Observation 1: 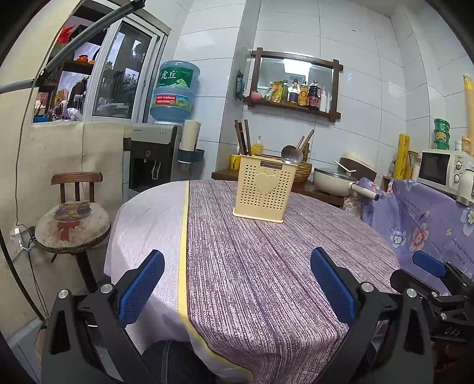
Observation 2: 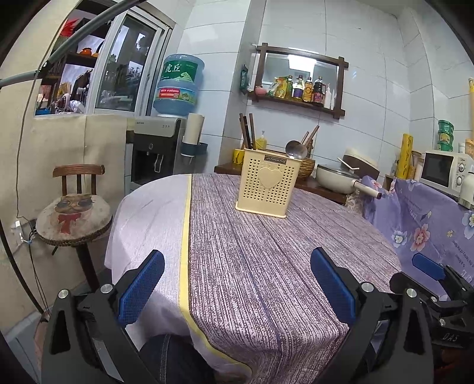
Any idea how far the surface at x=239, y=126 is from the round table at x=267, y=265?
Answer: 48.5in.
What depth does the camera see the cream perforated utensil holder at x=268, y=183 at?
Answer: 16.9in.
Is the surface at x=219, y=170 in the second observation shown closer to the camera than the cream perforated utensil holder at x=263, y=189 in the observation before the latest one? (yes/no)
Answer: No.
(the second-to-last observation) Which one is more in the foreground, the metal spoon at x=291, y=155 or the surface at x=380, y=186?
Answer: The metal spoon at x=291, y=155.
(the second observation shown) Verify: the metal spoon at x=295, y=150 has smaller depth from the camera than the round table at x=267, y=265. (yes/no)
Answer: No.
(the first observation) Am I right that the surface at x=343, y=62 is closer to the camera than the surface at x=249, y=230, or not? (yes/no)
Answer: No.
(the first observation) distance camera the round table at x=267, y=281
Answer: 9.4in.
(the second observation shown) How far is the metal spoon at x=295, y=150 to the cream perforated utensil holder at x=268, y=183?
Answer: 4.6in.
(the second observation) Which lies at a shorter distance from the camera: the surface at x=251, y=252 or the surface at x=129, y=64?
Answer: The surface at x=251, y=252.
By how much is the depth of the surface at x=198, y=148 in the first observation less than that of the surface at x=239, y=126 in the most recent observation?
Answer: 7.3in.
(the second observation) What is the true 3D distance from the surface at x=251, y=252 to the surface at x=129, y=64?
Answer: 50.2in.
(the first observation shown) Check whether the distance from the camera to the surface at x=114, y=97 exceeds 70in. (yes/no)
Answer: No.
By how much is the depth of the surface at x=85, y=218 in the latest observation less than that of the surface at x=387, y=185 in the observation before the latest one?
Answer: 26.7in.
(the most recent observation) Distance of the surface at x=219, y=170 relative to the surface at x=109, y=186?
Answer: 26.1in.
